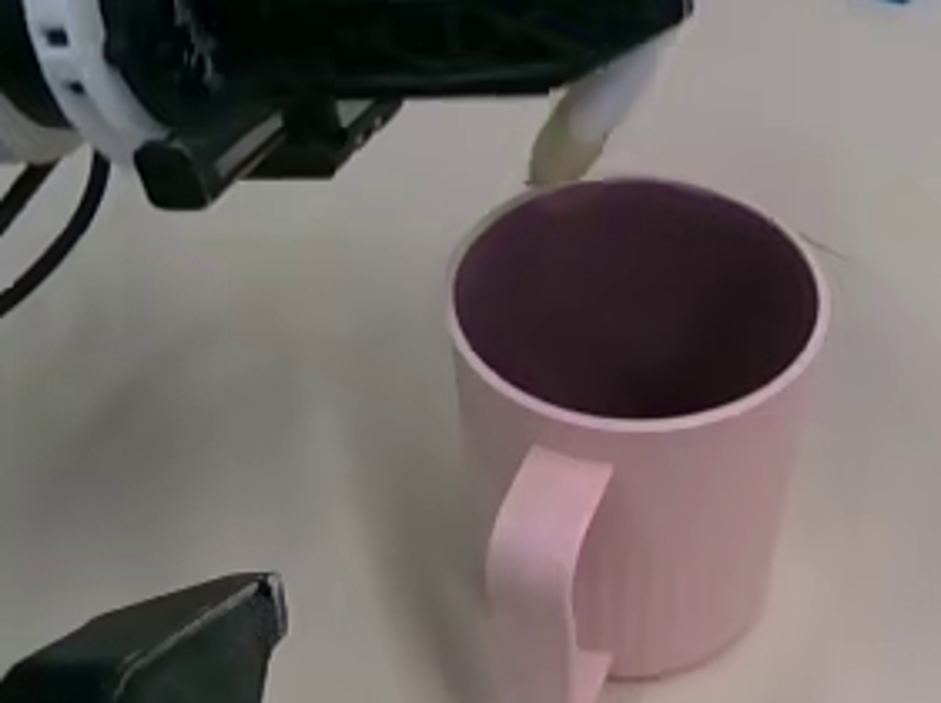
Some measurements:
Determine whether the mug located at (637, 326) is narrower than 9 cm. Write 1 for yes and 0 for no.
1

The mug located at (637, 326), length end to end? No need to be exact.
It comes to about 11 cm.

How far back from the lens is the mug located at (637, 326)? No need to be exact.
The depth is 30 cm.

